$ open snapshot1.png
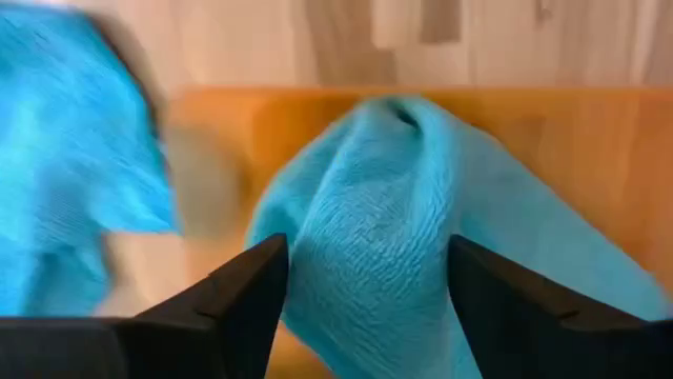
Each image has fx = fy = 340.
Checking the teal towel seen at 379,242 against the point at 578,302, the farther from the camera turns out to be the teal towel seen at 379,242.
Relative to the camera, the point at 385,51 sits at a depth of 18.7 centimeters.
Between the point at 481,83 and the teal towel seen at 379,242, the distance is 12.7 centimeters.
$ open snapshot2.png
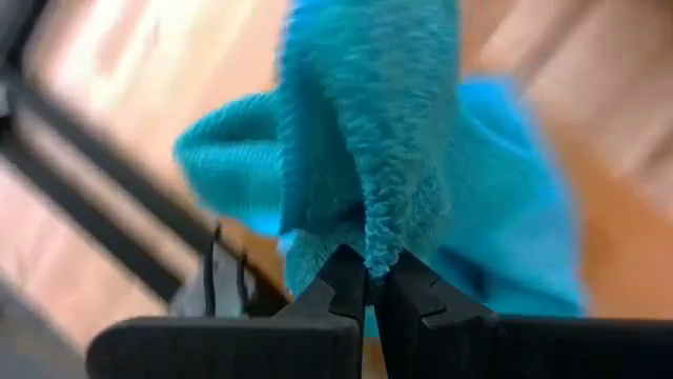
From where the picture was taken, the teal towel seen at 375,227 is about 8.7 centimeters away.
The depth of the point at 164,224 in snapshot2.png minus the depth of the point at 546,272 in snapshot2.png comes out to 12.0 centimeters.
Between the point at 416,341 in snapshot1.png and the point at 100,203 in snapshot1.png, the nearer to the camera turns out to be the point at 416,341 in snapshot1.png.
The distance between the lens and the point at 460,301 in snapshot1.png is 9.4 centimeters.
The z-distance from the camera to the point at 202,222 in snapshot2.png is 31.8 centimeters.
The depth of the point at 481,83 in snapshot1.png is 18.5 centimeters.
